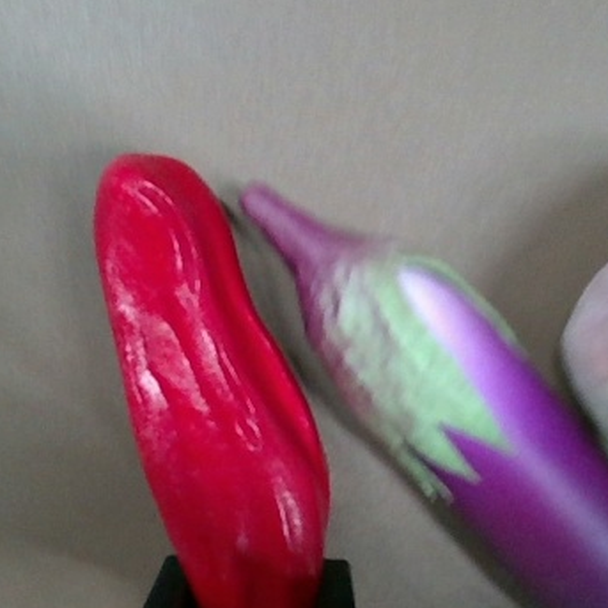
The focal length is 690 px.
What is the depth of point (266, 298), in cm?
16.3
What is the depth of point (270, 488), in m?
0.126
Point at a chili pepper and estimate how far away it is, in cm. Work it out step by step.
Location: (233, 459)
Opposite edges: (146, 471), (318, 436)
Apparent size = √((318 − 146)² + (471 − 436)²) = 176 px
Physical size ≈ 3.3 cm
Depth = focal length × physical size / apparent size = 690 × 3.3 / 176 = 12.9 cm
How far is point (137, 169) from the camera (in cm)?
12.2
